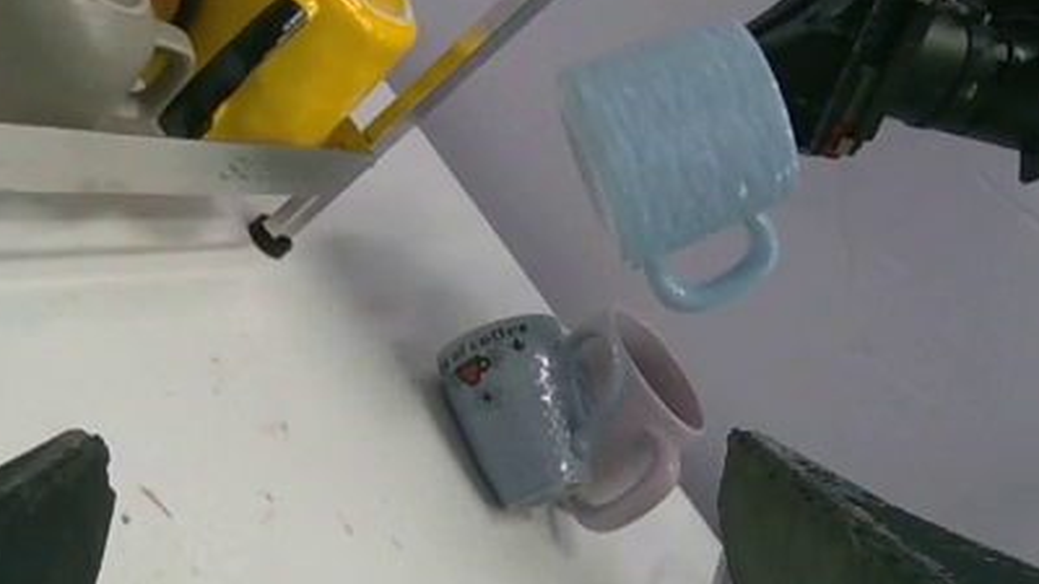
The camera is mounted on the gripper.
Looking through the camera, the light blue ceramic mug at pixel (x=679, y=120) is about 17 inches away.
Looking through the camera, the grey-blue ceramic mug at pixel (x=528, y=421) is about 20 inches away.
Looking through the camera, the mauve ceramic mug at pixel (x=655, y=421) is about 21 inches away.
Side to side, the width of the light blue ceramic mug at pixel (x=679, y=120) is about 4 inches.
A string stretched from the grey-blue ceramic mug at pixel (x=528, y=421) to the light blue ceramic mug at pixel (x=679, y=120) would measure 6 inches.
